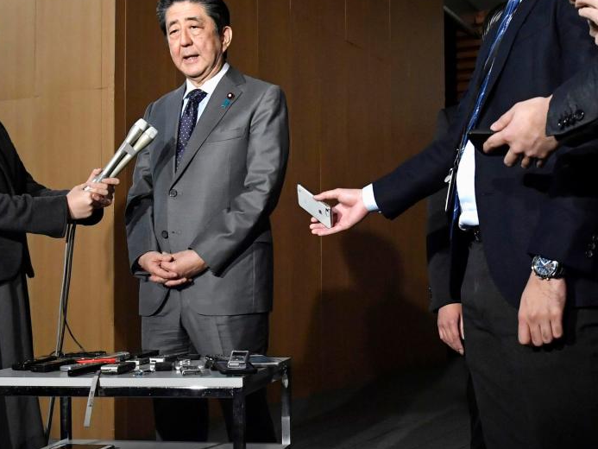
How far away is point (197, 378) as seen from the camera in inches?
63.2

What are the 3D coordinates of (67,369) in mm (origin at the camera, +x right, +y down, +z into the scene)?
(-490, 306, 1722)

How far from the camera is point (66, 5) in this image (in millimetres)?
4040

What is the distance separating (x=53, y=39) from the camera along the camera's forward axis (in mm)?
4065

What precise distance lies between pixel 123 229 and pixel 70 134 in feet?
1.82

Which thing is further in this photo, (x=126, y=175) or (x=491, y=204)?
(x=126, y=175)

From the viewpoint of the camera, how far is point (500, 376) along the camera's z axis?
1.55m

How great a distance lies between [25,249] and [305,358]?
341 centimetres

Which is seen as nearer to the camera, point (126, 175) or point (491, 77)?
point (491, 77)

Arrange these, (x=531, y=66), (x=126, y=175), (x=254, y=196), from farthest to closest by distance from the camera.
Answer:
1. (x=126, y=175)
2. (x=254, y=196)
3. (x=531, y=66)

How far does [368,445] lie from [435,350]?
3665 mm

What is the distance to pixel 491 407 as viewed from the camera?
1.58 meters

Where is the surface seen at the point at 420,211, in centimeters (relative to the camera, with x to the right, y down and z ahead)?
(109, -12, 752)

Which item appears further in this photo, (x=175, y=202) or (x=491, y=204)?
(x=175, y=202)

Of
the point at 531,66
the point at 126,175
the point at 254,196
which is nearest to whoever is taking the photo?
the point at 531,66

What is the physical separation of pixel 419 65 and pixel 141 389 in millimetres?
6342

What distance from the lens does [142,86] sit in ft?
13.3

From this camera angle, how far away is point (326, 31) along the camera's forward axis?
19.2ft

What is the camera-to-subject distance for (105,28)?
3.93m

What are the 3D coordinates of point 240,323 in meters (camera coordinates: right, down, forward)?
(-0.16, 0.27, 2.24)

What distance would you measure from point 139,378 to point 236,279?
2.17ft

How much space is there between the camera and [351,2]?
6.31 meters

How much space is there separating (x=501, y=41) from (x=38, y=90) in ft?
10.00
